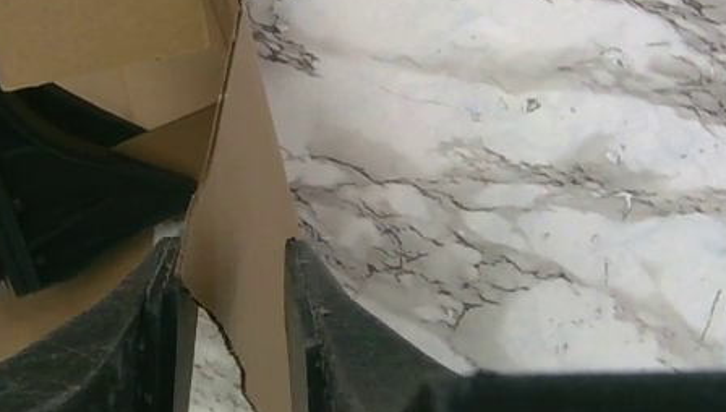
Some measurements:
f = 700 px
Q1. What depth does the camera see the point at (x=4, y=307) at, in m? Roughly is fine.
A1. ~0.31 meters

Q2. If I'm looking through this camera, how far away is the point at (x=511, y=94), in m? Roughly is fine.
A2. ~0.34 meters

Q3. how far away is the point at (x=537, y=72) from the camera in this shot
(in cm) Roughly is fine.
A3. ~34 centimeters

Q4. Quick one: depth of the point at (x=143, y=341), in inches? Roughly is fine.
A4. ~4 inches

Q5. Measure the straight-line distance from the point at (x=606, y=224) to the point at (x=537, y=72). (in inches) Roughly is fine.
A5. ~3 inches

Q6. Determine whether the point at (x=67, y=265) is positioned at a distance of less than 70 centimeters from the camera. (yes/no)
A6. yes

